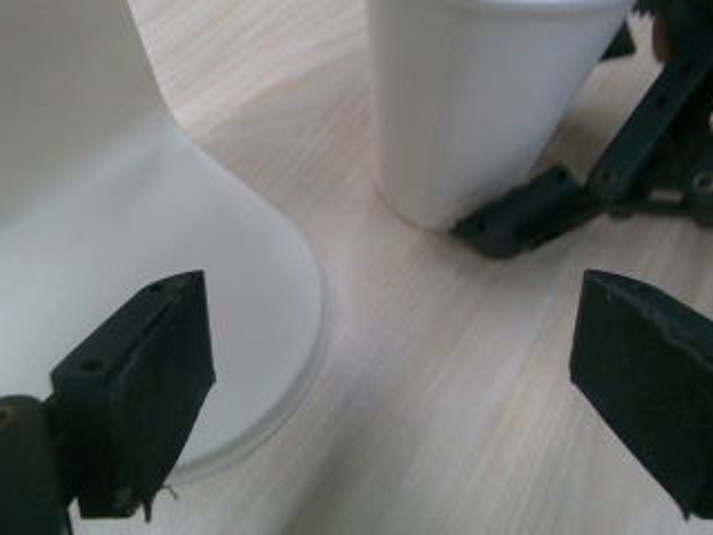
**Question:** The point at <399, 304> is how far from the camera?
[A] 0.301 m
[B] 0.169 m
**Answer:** [B]

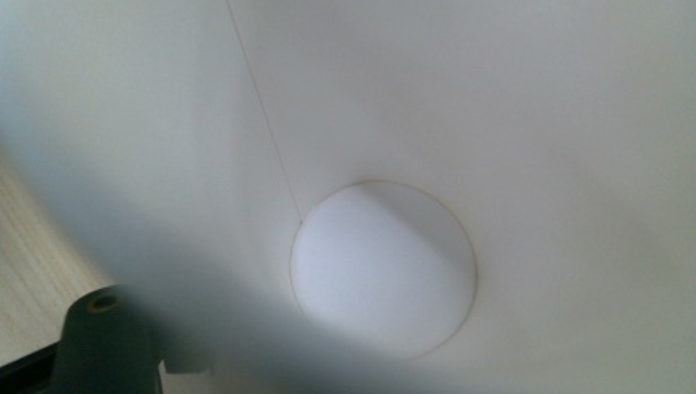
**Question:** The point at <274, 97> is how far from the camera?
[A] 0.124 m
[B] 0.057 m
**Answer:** [A]

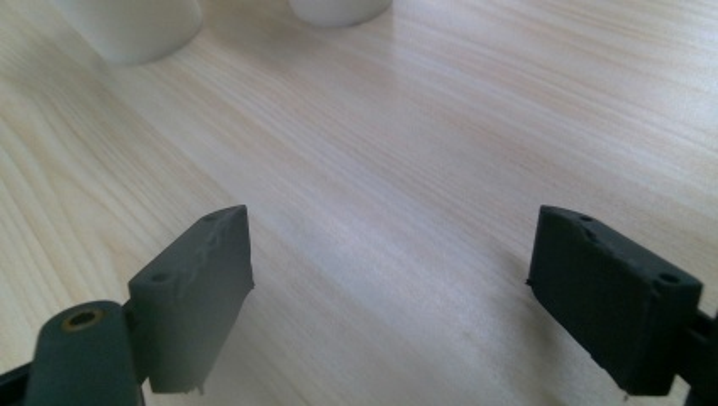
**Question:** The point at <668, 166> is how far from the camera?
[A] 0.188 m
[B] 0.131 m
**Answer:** [B]

